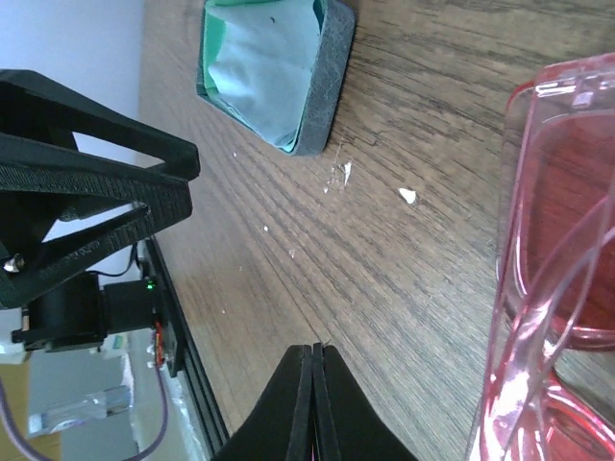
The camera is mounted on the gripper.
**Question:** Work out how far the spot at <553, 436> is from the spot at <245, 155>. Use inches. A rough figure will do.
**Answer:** 9 inches.

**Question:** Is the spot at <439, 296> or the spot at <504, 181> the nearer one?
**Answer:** The spot at <504, 181>.

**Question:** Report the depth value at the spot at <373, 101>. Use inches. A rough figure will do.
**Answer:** 6 inches.

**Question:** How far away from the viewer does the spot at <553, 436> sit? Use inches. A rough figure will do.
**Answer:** 4 inches.

